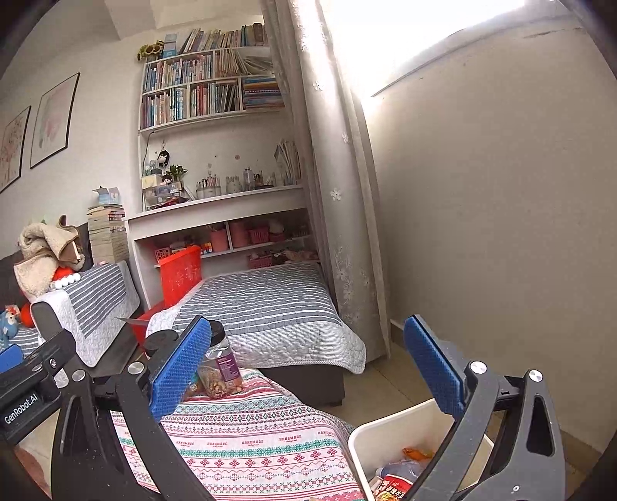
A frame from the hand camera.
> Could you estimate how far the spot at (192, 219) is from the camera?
Looks like 98 cm.
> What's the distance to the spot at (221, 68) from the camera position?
It's roughly 108 cm from the lens.
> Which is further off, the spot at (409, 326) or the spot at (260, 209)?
The more distant is the spot at (260, 209).
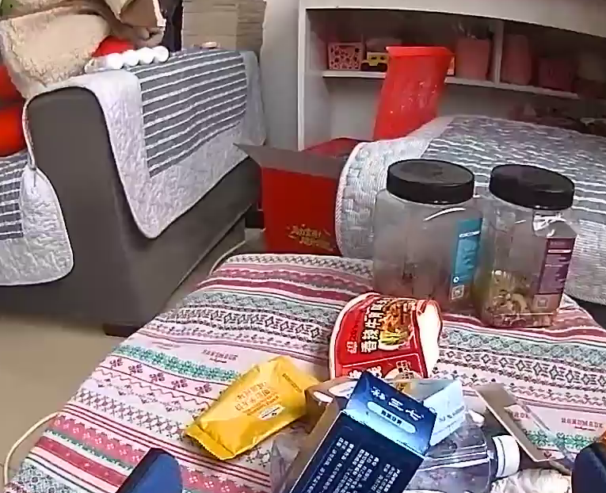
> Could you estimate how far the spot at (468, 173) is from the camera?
Looks like 50 cm.
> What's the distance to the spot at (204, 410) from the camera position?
It's roughly 39 cm from the lens.
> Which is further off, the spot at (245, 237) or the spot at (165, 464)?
The more distant is the spot at (245, 237).
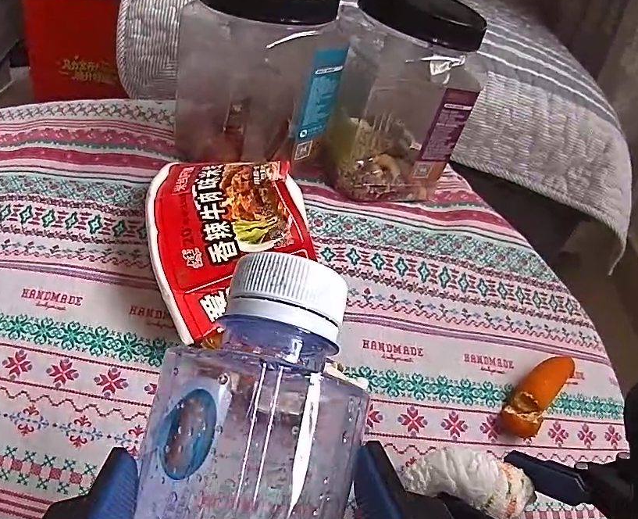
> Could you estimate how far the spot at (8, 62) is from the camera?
Looks like 91 cm.
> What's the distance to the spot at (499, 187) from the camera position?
It's roughly 50 cm from the lens.
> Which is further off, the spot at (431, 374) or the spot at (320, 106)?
The more distant is the spot at (320, 106).
